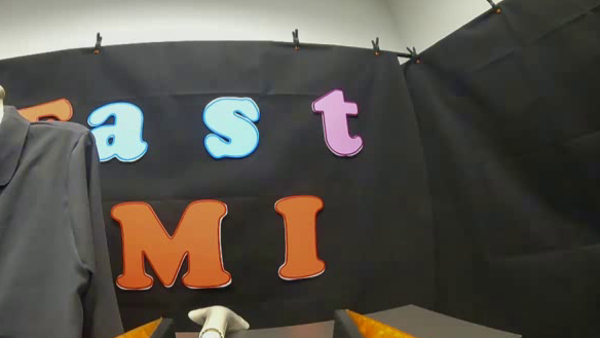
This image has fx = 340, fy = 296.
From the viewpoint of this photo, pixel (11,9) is 1199 mm away.
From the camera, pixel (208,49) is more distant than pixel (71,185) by 874 mm.
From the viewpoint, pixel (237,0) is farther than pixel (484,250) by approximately 626 mm.
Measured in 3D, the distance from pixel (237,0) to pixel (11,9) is 1402 mm.
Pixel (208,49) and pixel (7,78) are 883 mm apart.
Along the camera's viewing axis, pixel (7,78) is 955 mm out.
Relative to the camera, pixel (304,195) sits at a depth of 1166 mm.
